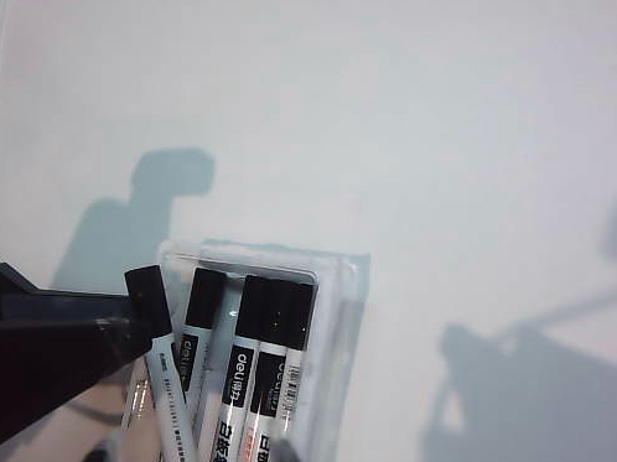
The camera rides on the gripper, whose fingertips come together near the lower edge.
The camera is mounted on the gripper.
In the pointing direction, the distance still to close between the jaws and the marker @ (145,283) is 13.8 cm.
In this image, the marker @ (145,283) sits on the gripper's left.
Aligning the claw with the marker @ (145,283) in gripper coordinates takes 3.9 cm left and 6.9 cm down.
